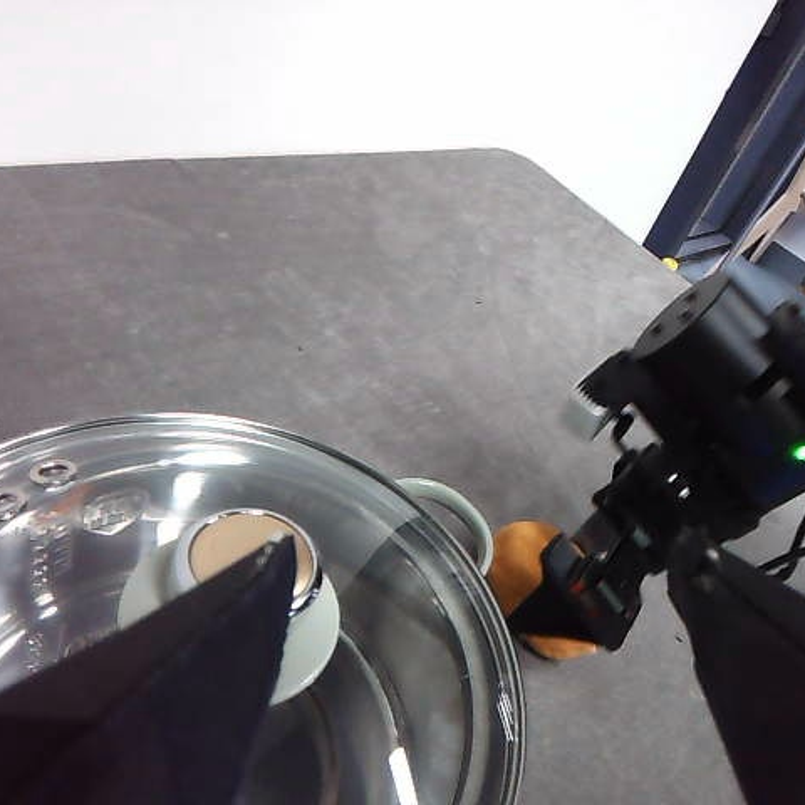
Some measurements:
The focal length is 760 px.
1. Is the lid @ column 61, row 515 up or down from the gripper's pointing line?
Down
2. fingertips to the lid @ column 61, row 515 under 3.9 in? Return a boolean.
False
